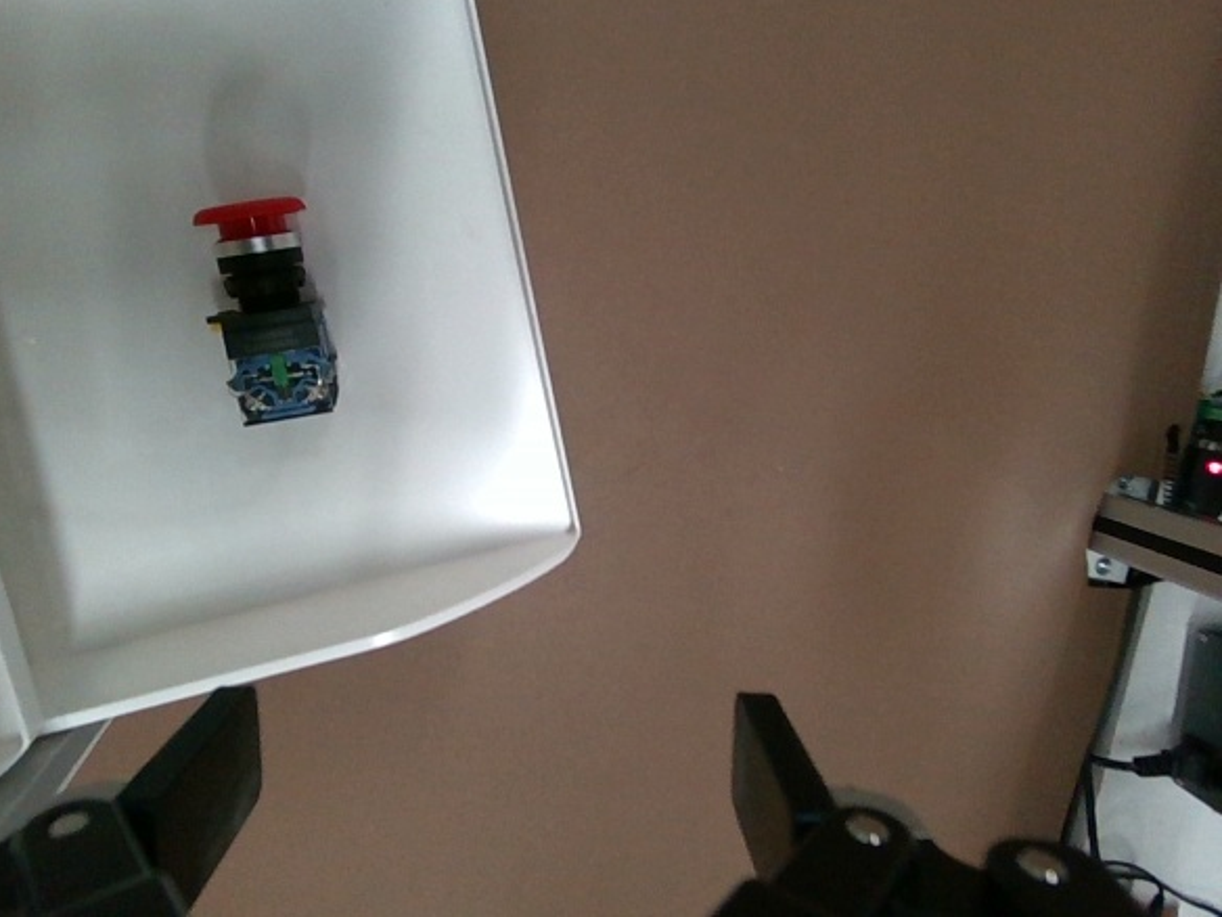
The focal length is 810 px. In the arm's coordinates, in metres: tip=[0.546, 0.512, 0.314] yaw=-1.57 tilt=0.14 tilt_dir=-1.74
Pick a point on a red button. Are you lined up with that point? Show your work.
Red button: pixel (264, 319)
Spot straight below the gripper: (468, 504)
Gap right in the image ≈ -0.074 m
Gap up in the image ≈ 0.078 m
Image right, in the arm's axes = (cos(yaw), sin(yaw)) = (cos(-1.57), sin(-1.57)) = (0.001, -1.000)
Image up, in the arm's axes = (-sin(yaw), cos(yaw)) = (1.000, 0.001)
Move = gap right · image right + gap up · image up = -0.074 · (0.001, -1.000) + 0.078 · (1.000, 0.001) = (0.078, 0.074) m
Target = tip + move = (0.546, 0.512) + (0.078, 0.074) = (0.624, 0.586) m
Distance to move = √(0.078² + 0.074²) = 0.108 m
Lined up (within 0.02 m)? 0.108 ≥ 0.02, so no
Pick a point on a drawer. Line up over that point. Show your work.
Drawer: pixel (111, 455)
Spot straight below the gripper: (468, 504)
Gap right in the image ≈ -0.137 m
Gap up in the image ≈ 0.026 m
Image right, in the arm's axes = (cos(yaw), sin(yaw)) = (cos(-1.57), sin(-1.57)) = (0.001, -1.000)
Image up, in the arm's axes = (-sin(yaw), cos(yaw)) = (1.000, 0.001)
Move = gap right · image right + gap up · image up = -0.137 · (0.001, -1.000) + 0.026 · (1.000, 0.001) = (0.026, 0.137) m
Target = tip + move = (0.546, 0.512) + (0.026, 0.137) = (0.572, 0.649) m
Distance to move = √(0.026² + 0.137²) = 0.139 m
Lined up before the move (within 0.02 m)? 0.139 ≥ 0.02, so no
